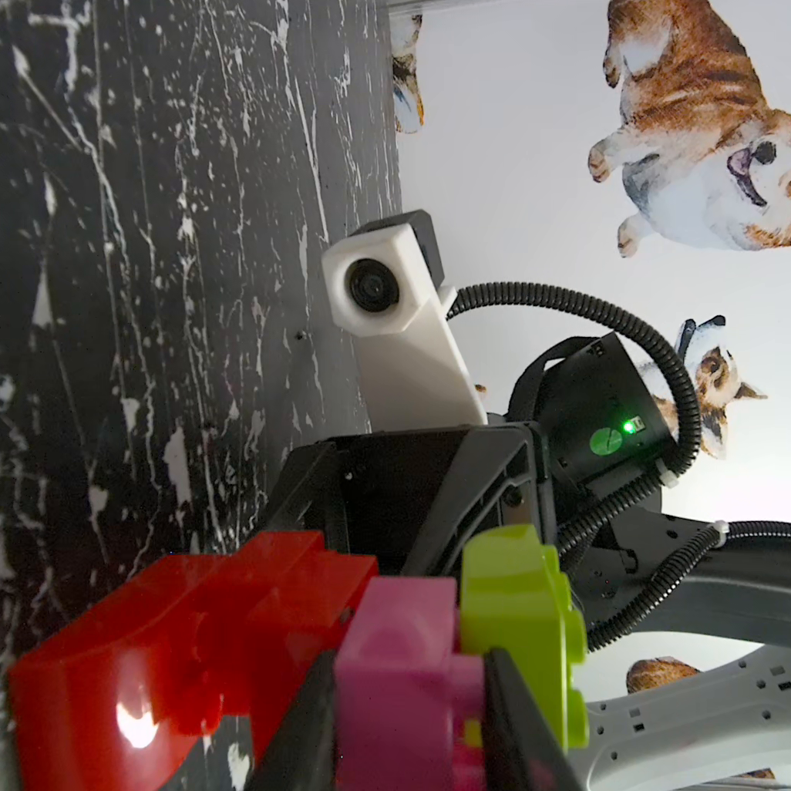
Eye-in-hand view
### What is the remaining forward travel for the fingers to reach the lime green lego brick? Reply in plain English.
Depth-wise, along the approach, the lime green lego brick lies in front of the fingers by 0.006 m.

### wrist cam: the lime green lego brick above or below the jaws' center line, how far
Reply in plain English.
Seen from the wrist camera, the lime green lego brick sits off the gripper axis vertically, at 0.009 m up.

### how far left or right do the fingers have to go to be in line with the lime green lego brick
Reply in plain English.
The sideways correction needed to align the end effector with the lime green lego brick is 0.020 m to the right.

